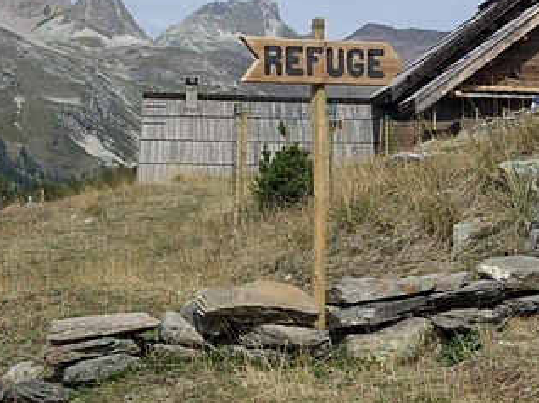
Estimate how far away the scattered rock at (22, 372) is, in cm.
567.4
